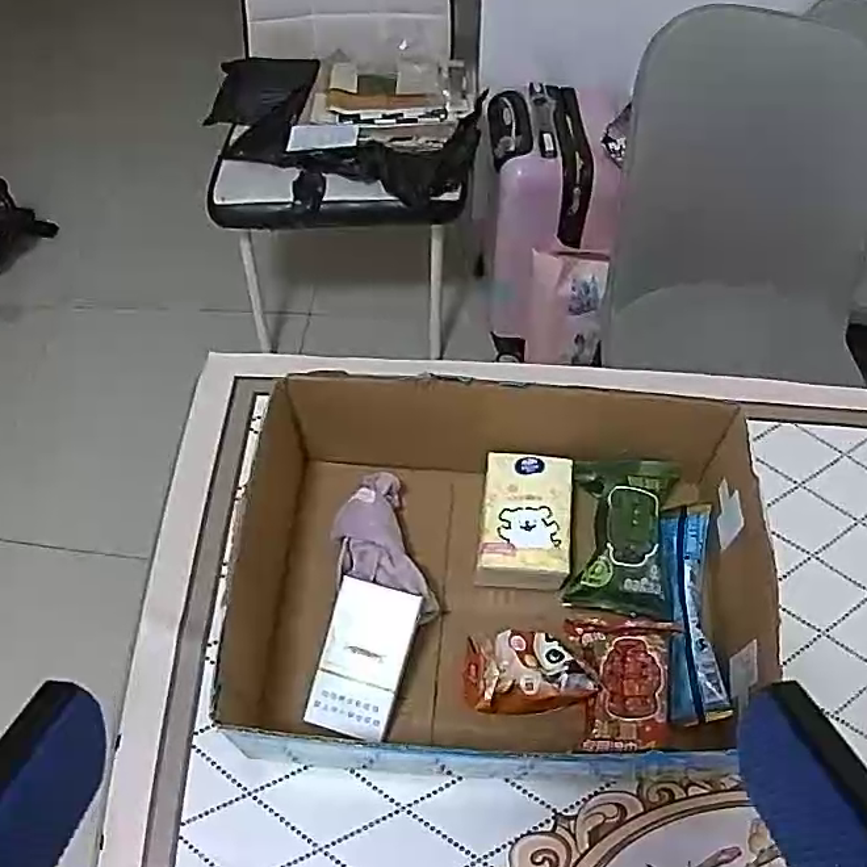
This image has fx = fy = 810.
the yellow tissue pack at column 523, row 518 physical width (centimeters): 6
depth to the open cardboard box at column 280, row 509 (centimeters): 58
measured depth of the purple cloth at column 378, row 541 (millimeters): 554
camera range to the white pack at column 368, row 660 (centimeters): 52
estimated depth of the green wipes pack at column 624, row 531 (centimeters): 55
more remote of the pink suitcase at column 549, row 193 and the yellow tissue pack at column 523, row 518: pink suitcase
